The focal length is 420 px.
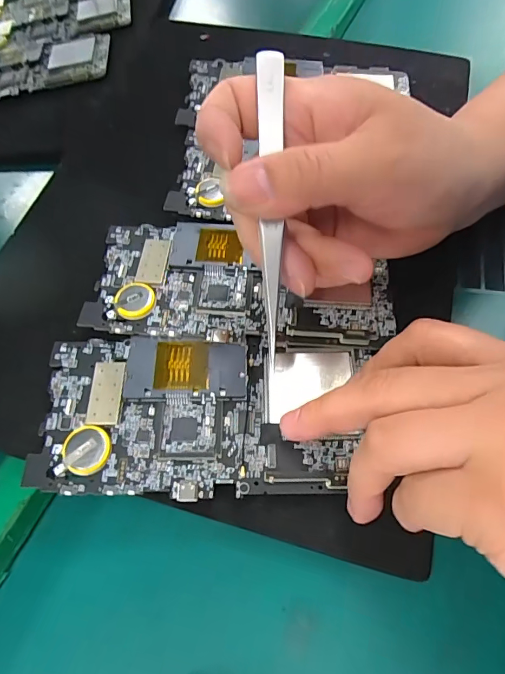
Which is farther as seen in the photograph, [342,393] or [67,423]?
[67,423]

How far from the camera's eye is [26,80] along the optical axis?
343mm

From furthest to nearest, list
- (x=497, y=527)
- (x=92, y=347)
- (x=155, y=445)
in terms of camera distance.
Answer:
1. (x=92, y=347)
2. (x=155, y=445)
3. (x=497, y=527)

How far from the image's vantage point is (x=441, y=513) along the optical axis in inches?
5.05

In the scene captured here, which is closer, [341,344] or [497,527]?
[497,527]

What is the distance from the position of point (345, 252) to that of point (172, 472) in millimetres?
117

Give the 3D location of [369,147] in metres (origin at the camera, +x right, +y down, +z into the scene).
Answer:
(0.041, -0.067, 0.147)

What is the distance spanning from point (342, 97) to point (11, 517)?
224 mm

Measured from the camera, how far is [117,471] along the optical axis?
0.183 meters

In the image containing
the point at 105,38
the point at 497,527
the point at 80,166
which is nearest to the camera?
the point at 497,527

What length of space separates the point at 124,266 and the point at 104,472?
0.347 ft

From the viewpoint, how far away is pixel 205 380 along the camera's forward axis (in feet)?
0.656

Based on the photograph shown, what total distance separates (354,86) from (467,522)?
0.492 feet

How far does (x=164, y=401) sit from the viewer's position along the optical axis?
197mm

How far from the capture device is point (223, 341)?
0.206m

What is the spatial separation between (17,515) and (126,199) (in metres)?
0.225

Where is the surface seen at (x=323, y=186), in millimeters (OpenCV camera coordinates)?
(25, -53, 147)

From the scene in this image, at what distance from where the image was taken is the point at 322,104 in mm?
155

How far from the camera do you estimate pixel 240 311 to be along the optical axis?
0.702 ft

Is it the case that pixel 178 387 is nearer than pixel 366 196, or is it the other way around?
pixel 366 196

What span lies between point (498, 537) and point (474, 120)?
0.521 ft

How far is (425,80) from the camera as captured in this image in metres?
0.302

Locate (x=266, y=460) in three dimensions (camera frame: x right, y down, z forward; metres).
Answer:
(0.006, 0.054, 0.186)
